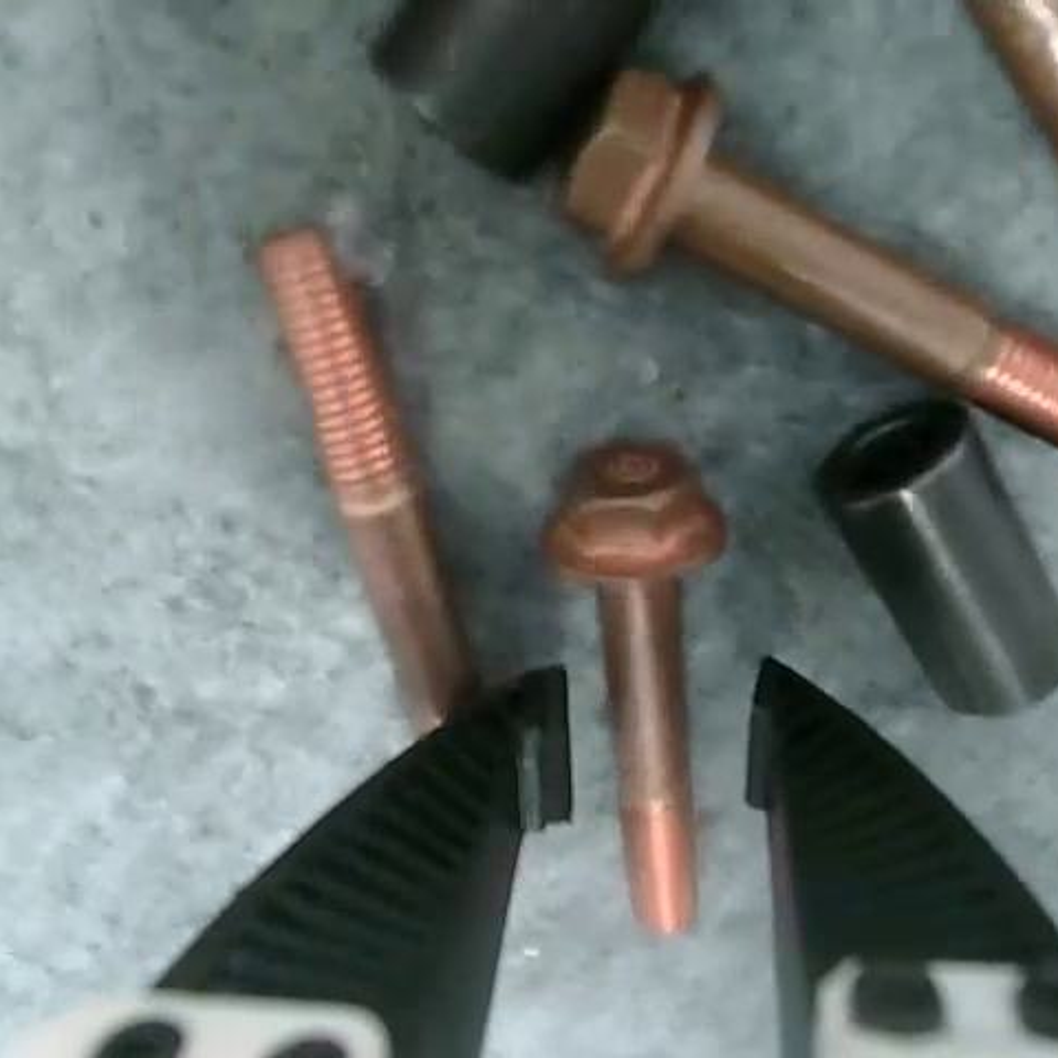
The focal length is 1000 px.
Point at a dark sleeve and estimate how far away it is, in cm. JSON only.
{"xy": [946, 552], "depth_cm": 10.1}
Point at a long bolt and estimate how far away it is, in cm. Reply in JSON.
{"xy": [851, 287], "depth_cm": 9.3}
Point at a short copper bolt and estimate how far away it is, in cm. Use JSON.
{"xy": [635, 640], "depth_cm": 11.5}
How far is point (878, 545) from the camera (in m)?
0.103
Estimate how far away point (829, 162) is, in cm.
9.4
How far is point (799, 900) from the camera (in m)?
0.079
